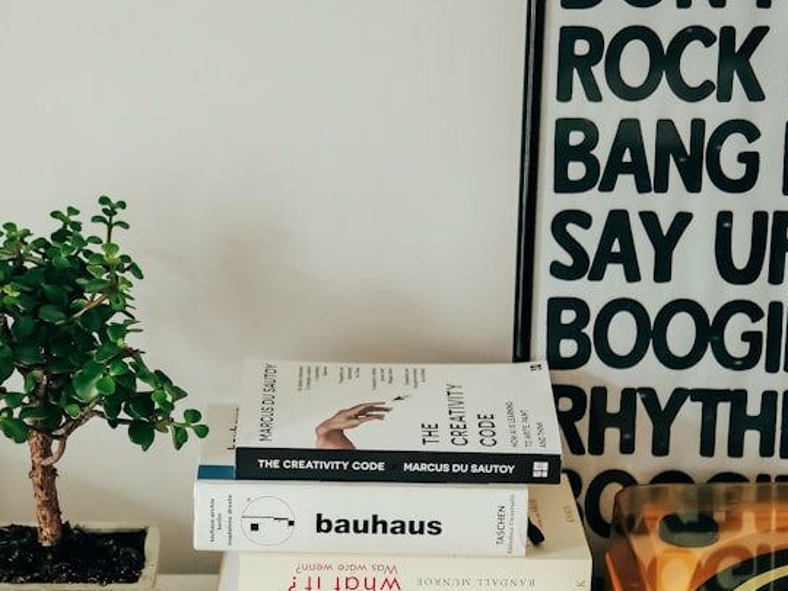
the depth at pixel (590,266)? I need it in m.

1.346 m

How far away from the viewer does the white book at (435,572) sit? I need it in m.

1.265 m

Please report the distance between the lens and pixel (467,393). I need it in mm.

1322 mm

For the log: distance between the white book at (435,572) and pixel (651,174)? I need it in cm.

27.2 cm

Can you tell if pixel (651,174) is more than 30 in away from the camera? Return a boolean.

true

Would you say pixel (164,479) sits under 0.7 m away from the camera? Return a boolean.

false

